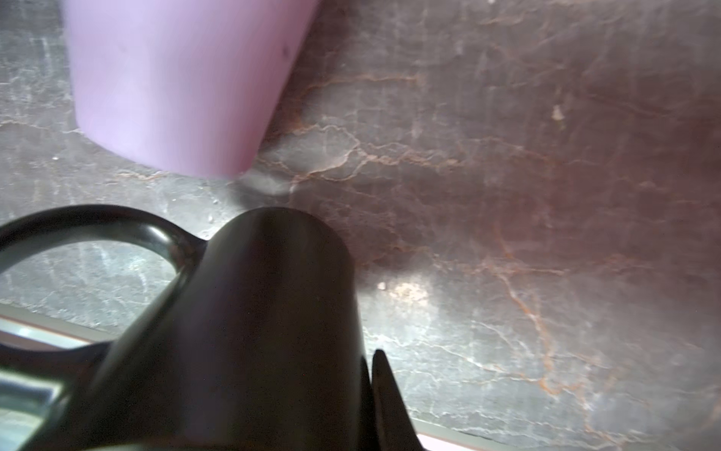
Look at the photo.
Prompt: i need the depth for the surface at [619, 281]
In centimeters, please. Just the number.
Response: 14.7

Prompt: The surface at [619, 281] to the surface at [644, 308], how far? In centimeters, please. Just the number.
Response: 2.2

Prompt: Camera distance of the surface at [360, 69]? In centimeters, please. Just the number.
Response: 13.1

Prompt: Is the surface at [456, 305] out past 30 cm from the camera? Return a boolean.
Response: False

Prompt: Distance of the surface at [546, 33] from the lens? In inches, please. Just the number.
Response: 4.9

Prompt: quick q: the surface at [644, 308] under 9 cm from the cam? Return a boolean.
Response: False

